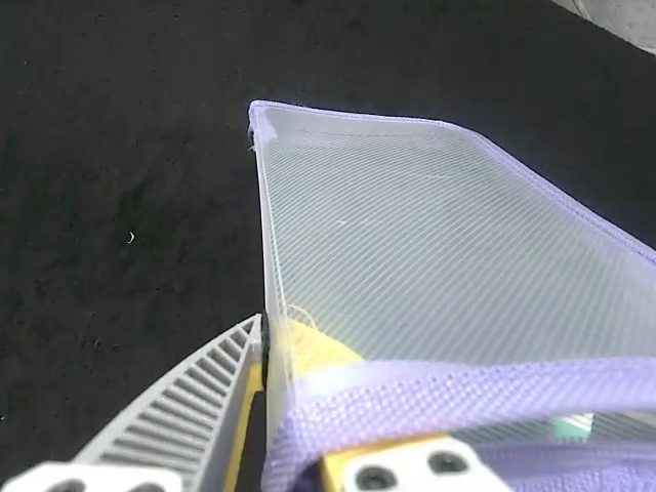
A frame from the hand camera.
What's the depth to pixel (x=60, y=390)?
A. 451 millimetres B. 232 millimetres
B.
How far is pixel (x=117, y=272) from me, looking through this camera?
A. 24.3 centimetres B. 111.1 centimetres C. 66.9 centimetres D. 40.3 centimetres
A.
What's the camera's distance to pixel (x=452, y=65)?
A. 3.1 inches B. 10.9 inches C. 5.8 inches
B.
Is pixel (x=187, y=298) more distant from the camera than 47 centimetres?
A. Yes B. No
B.
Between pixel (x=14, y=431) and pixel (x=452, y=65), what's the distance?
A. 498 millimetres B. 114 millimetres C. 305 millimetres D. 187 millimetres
C.
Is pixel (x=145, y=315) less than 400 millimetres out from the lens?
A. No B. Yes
B.
